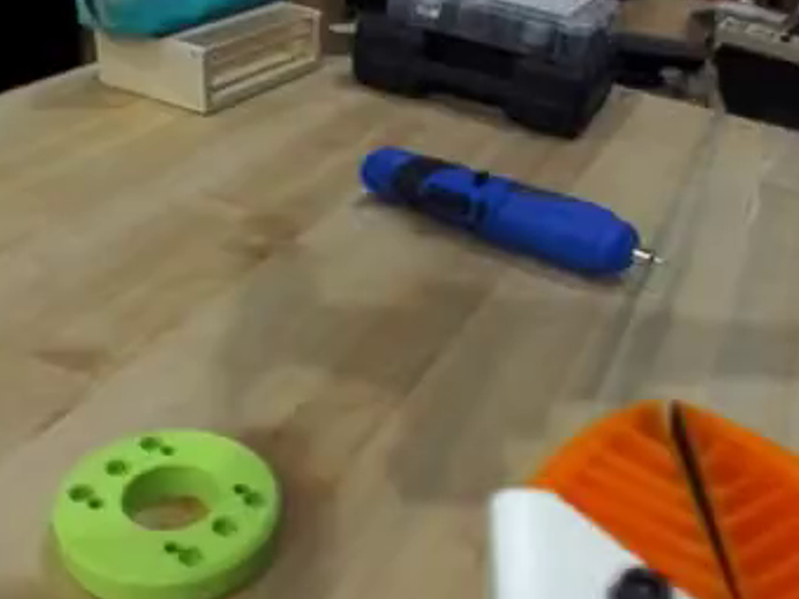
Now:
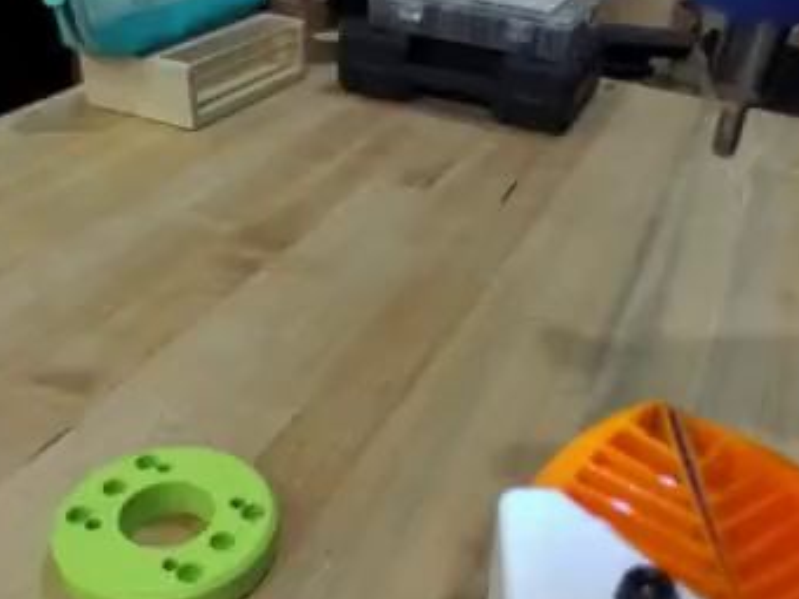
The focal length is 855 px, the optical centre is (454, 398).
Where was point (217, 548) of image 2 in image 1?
[219, 533]
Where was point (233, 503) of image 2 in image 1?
[237, 489]
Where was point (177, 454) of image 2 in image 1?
[181, 437]
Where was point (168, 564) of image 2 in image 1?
[170, 547]
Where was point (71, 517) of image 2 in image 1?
[73, 496]
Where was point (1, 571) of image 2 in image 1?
[1, 546]
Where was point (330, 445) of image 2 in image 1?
[334, 435]
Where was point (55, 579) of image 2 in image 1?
[55, 556]
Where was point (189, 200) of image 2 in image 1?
[199, 185]
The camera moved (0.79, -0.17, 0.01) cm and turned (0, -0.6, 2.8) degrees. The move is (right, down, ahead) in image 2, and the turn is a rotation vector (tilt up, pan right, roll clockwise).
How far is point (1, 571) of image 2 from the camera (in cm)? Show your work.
Match in image 1: (1, 546)
Lens distortion: small
Corrected for the turn = (1, 546) rotated by (0, 0.6, -2.8) degrees = (20, 567)
Disparity in x = 20 - 1 = 19 px
Pixels from centre = 20 - 454 = -434 px
Depth = (focal length · move right - pixels from centre · move ahead) / disparity = (855 · 0.79 - (-434) · 0.01) / 19 = (675.45 - (-4.34)) / 19 = 679.79 / 19 = 35.8 cm
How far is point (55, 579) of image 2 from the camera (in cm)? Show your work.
Match in image 1: (55, 556)
Lens distortion: small
Corrected for the turn = (55, 556) rotated by (0, 0.6, -2.8) degrees = (74, 574)
Disparity in x = 74 - 55 = 19 px
Pixels from centre = 74 - 454 = -380 px
Depth = (focal length · move right - pixels from centre · move ahead) / disparity = (855 · 0.79 - (-380) · 0.01) / 19 = (675.45 - (-3.8)) / 19 = 679.25 / 19 = 35.8 cm
